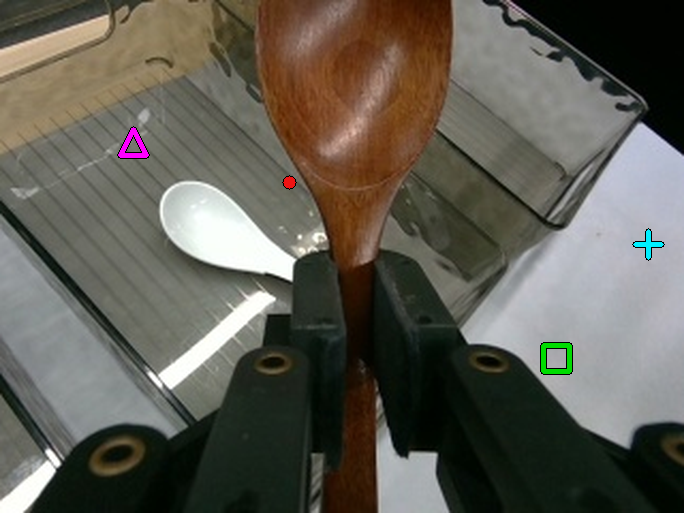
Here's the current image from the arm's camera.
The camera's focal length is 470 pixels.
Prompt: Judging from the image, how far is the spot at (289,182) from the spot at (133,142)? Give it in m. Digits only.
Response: 0.100

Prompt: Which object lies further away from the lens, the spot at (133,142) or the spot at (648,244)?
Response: spot at (648,244)

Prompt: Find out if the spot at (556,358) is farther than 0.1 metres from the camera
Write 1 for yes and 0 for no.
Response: 1

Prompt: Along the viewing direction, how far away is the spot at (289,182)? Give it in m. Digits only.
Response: 0.298

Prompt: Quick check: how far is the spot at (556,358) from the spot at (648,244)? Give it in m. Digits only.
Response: 0.144

